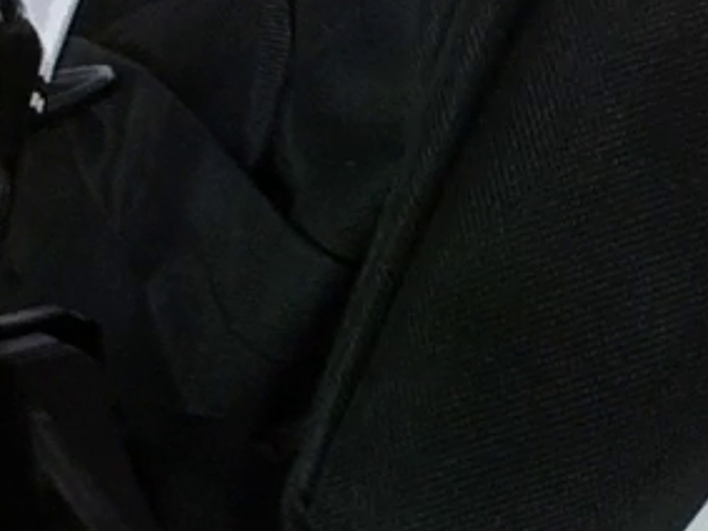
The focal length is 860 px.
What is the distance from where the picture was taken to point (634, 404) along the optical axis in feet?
0.453

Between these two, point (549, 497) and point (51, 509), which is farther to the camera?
point (51, 509)

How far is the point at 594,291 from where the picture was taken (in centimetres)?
13.7

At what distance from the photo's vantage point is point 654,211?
0.133m

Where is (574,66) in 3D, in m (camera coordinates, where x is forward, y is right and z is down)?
(0.135, 0.035, -0.033)

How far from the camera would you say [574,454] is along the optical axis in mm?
141

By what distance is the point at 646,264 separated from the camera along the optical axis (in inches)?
5.29

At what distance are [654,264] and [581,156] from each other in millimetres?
21

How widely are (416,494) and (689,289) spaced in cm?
5.9

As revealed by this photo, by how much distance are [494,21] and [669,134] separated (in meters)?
0.034

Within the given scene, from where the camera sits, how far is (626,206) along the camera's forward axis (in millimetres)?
134

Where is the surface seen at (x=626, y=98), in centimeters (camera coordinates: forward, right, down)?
(13.3, 4.4, -2.7)

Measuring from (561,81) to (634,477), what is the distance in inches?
2.70

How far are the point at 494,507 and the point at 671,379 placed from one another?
38 millimetres

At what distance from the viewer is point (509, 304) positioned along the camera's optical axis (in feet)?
0.460

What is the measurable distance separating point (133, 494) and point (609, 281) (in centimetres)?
9.3

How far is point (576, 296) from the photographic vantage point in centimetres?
13.7

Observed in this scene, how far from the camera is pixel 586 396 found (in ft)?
0.457

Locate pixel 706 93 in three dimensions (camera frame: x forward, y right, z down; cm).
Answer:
(13.0, 5.7, -2.8)

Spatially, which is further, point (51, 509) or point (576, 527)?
point (51, 509)
